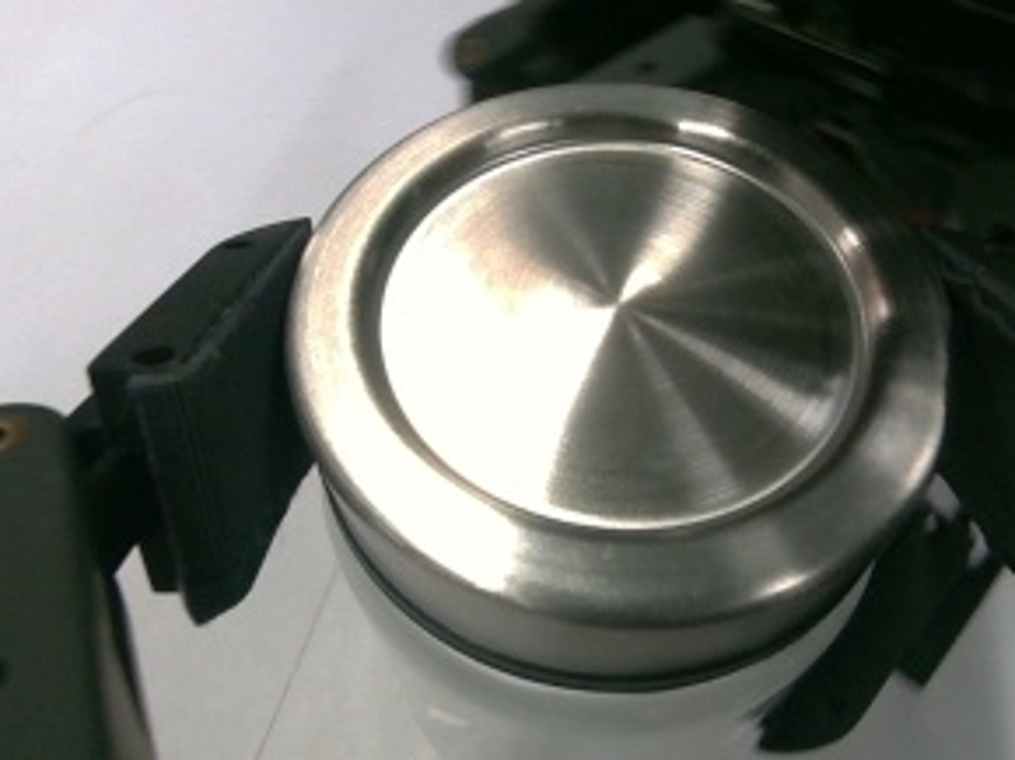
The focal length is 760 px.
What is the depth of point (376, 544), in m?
0.072
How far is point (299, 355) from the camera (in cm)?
8.0
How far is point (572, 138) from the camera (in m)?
0.094
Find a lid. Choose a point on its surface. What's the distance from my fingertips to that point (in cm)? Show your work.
Where the fingertips would meet: pixel (593, 307), depth: about 10.8 cm
Lid: pixel (617, 323), depth: about 8.2 cm
Ahead = object depth - fingertip depth = 8.2 - 10.8 = -2.6 cm
Right of the fingertips: about 0.1 cm
Down from the fingertips: about 0.3 cm
Straight-line distance = sqrt(ahead^2 + right^2 + down^2) = sqrt((-2.6)^2 + 0.1^2 + 0.3^2) = 2.6 cm
